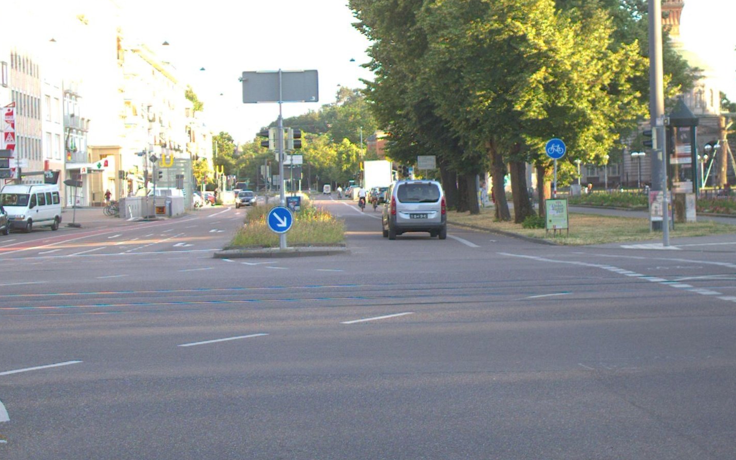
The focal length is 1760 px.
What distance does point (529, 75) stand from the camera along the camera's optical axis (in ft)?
190

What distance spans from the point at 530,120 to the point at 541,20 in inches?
181

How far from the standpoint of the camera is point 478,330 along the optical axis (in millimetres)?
18856

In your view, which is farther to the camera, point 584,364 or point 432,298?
point 432,298

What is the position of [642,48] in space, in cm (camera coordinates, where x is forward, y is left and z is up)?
(6050, -941, 620)

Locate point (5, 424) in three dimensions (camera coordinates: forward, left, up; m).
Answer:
(11.95, 2.47, -1.32)

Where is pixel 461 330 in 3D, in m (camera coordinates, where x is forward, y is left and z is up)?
(18.82, -1.00, -1.06)

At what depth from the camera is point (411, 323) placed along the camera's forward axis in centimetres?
1983

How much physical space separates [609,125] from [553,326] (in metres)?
39.2

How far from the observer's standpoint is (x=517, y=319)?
791 inches

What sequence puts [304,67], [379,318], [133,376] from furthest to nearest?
[304,67], [379,318], [133,376]

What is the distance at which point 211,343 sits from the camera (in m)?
17.7

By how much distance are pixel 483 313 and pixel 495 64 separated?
40.0 m

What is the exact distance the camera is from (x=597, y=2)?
6043 centimetres

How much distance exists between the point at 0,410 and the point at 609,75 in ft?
162

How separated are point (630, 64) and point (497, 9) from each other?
4939mm

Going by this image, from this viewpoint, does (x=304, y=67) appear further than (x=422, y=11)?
No

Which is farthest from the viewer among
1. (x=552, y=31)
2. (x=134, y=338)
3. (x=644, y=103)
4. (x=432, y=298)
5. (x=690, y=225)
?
(x=644, y=103)

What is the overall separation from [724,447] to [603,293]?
509 inches

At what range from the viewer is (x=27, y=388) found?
1413 centimetres

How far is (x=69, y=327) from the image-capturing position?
1977 centimetres

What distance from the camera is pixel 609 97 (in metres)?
60.1

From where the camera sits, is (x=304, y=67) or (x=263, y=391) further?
(x=304, y=67)
